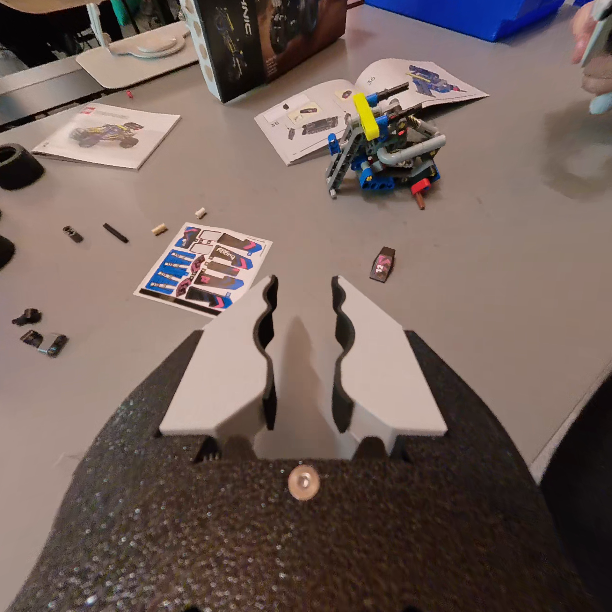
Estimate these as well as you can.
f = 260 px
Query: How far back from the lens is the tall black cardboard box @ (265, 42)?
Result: 311mm.
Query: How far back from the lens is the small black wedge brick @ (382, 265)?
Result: 193mm.
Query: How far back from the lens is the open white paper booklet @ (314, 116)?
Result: 283mm.
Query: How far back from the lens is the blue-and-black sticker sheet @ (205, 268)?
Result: 206mm.
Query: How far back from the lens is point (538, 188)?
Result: 231mm.
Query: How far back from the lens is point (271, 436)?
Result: 148mm.
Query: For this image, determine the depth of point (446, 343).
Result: 169mm.
